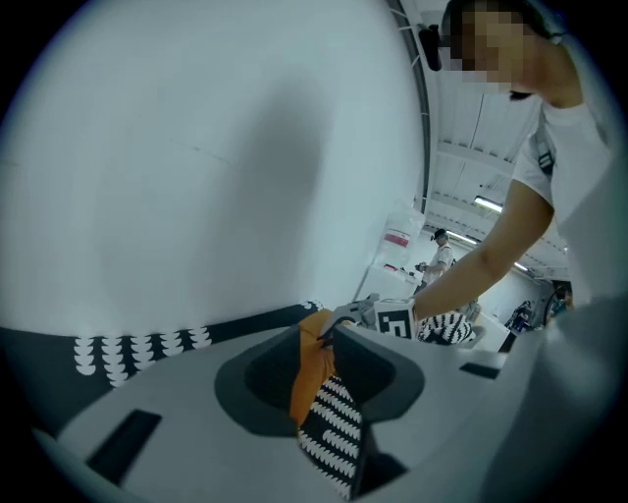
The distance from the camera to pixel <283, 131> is 26.7 centimetres.
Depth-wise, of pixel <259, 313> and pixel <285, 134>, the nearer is pixel <285, 134>.
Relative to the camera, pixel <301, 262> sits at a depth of 47.8 centimetres.
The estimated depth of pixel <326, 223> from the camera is 49.8 centimetres.
